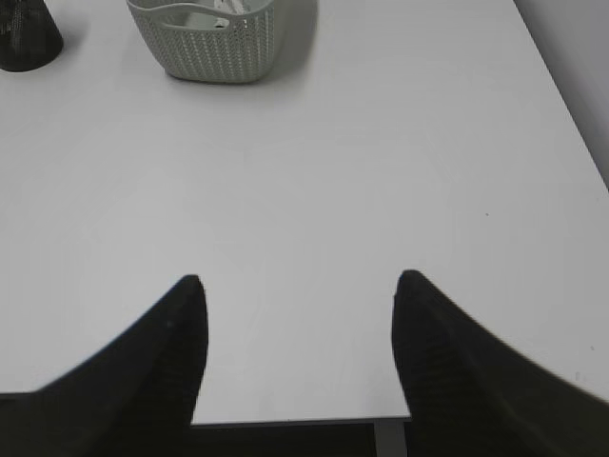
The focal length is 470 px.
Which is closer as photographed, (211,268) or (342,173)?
(211,268)

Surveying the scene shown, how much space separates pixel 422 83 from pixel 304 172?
171mm

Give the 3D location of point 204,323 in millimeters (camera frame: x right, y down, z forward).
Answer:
(-25, 28, 116)

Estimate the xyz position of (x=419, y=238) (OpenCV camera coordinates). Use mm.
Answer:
(92, 23, 383)

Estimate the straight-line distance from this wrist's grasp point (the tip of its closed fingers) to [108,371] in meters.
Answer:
0.055

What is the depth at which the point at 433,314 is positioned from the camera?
9.4 centimetres

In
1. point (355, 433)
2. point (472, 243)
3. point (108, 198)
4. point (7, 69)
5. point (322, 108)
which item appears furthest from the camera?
point (7, 69)

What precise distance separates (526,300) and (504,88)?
238 millimetres

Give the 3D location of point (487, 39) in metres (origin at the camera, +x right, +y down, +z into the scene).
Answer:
(0.204, -0.193, 0.529)

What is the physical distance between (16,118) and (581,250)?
53.5cm

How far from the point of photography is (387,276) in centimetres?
36.4

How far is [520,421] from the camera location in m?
0.062

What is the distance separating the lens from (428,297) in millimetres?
102

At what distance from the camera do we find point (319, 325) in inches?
13.52

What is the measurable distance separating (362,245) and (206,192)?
0.479 ft

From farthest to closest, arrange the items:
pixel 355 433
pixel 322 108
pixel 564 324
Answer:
pixel 322 108
pixel 564 324
pixel 355 433

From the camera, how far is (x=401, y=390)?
31.6 cm

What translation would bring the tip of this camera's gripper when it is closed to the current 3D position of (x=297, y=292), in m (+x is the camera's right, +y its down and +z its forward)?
(-0.006, 0.038, 0.237)

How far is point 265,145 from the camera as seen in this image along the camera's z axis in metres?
0.447

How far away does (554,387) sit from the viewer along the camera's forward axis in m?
0.071

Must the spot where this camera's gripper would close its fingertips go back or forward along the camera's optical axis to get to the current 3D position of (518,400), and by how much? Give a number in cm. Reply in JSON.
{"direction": "back", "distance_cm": 5.4}

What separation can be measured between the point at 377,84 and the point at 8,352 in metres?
0.403

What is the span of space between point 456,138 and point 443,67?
104mm

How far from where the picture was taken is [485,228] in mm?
387

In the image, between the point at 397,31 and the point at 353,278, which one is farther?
the point at 397,31

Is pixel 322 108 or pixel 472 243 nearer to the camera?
pixel 472 243

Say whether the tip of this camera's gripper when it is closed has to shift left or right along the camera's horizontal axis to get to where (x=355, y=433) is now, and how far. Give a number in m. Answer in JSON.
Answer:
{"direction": "right", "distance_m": 0.033}
